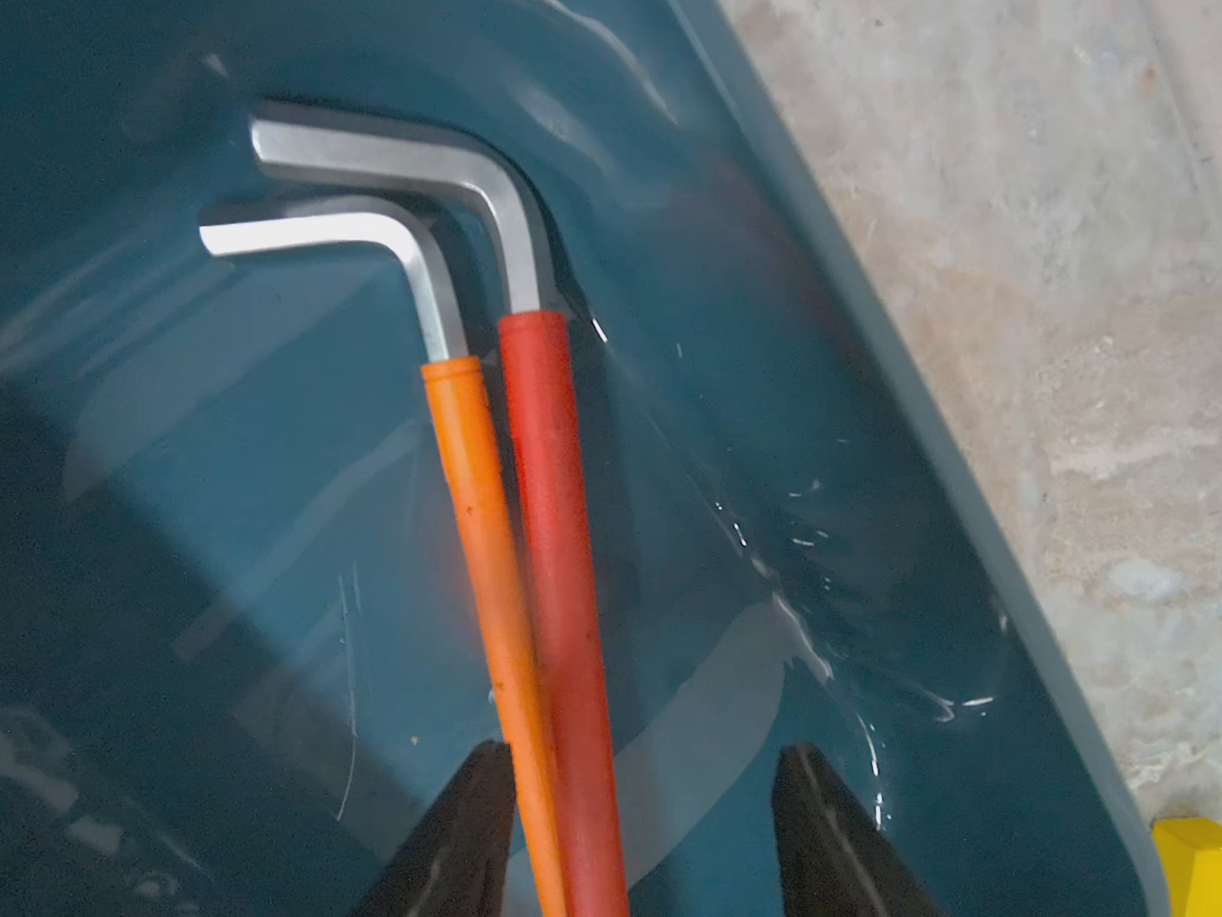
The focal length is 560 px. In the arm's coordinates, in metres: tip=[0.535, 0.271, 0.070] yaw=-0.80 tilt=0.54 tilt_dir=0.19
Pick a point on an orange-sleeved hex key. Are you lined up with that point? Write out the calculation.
Orange-sleeved hex key: at (353, 218)
Where the gripper would land: (617, 699)
Offset right in the picture ≈ -0.049 m
Offset up in the picture ≈ 0.087 m
Picture right, in the arm's axes = (cos(yaw), sin(yaw)) = (cos(-0.80), sin(-0.80)) = (0.697, -0.717)
Picture up, in the arm's axes = (-sin(yaw), cos(yaw)) = (0.717, 0.697)
Move = offset right * picture right + offset up * picture up = -0.049 * (0.697, -0.717) + 0.087 * (0.717, 0.697) = (0.028, 0.096) m
Target = tip + move = (0.535, 0.271) + (0.028, 0.096) = (0.563, 0.367) m
Distance to move = sqrt(0.028^2 + 0.096^2) = 0.100 m
Lined up (within 0.02 m)? 0.100 >= 0.02, so no
